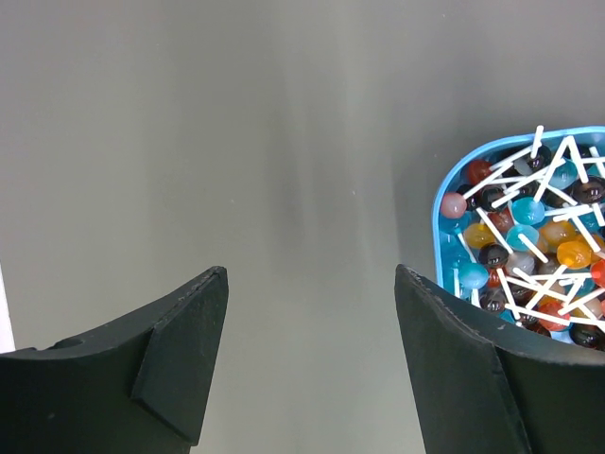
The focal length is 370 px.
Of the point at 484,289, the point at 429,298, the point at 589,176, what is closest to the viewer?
the point at 429,298

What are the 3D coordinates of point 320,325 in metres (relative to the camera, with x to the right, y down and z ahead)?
(0.009, 0.065, 0.246)

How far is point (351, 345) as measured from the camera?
24.1cm

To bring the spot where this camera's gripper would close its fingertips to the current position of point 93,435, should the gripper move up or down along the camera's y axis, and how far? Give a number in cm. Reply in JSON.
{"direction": "down", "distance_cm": 1.8}

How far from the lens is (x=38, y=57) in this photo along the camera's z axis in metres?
0.289

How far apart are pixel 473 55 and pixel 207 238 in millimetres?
202

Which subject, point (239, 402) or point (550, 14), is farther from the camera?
point (239, 402)

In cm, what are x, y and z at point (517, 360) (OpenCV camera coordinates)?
(3.5, 2.2, 6.0)

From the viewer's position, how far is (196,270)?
268 mm

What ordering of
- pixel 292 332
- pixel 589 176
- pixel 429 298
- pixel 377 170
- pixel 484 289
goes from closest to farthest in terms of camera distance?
1. pixel 429 298
2. pixel 589 176
3. pixel 484 289
4. pixel 377 170
5. pixel 292 332

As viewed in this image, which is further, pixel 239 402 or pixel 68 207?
pixel 68 207

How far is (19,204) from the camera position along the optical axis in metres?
0.312

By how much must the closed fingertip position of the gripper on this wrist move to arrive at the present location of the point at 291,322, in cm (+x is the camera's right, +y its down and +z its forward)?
(-1.2, 4.5, 10.2)

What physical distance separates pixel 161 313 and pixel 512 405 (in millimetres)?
80

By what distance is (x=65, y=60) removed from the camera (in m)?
0.282

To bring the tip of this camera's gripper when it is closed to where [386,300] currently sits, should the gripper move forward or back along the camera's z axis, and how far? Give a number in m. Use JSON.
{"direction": "forward", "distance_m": 0.082}

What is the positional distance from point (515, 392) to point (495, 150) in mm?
153

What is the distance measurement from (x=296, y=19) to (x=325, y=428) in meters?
0.270

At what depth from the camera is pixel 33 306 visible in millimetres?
320

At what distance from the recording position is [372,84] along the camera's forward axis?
219 mm

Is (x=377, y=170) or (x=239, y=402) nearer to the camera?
(x=377, y=170)

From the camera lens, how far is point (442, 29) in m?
0.205

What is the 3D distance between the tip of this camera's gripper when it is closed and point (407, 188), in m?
0.102

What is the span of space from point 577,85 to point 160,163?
26.1 centimetres

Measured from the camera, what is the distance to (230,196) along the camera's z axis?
0.833ft

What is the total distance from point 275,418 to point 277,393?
0.019 m

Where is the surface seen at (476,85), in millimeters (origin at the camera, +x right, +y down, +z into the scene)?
(94, -79, 204)
